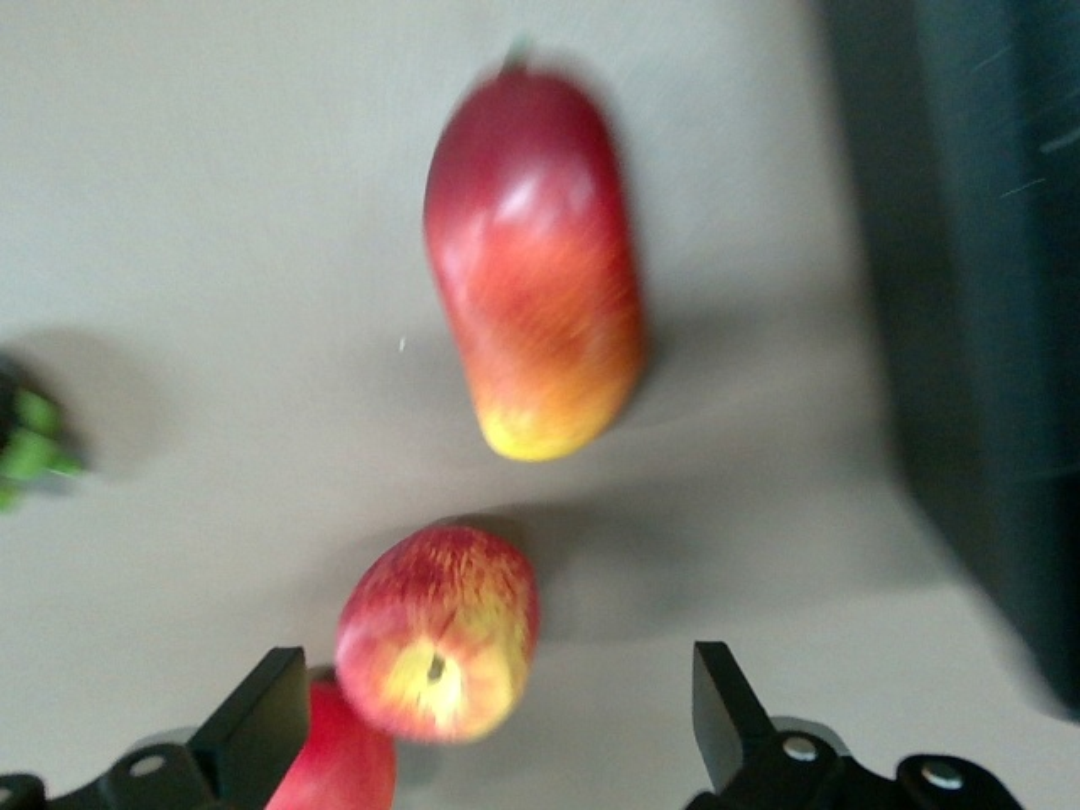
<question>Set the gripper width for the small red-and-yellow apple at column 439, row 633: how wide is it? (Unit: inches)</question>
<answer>2.7</answer>
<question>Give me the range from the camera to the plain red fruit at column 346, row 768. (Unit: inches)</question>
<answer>10.1</answer>
